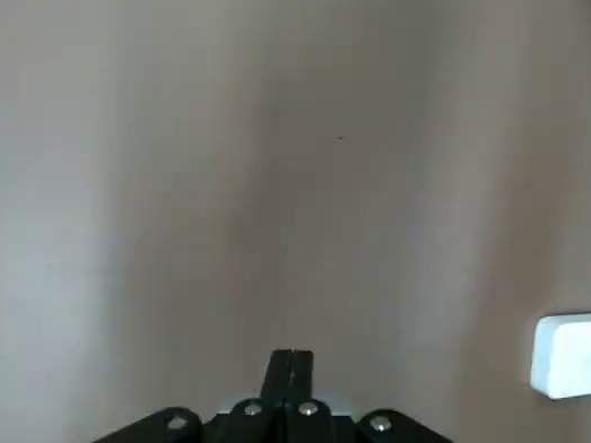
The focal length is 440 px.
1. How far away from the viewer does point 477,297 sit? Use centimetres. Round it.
46 cm
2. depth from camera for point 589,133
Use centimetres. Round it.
48 cm
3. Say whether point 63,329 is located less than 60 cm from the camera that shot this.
yes
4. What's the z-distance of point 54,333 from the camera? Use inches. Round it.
13 in
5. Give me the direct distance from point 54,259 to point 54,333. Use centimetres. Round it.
6 cm
